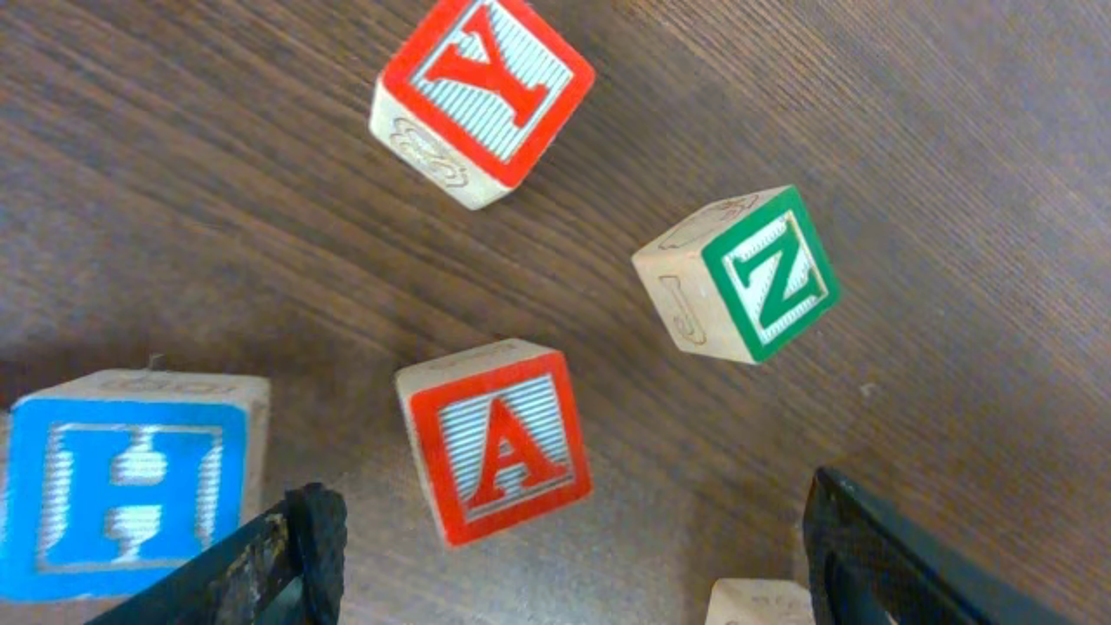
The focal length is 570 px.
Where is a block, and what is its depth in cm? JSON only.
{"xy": [483, 84], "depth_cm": 10.2}
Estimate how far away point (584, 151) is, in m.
0.144
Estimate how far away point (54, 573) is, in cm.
8.2
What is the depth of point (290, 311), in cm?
12.1
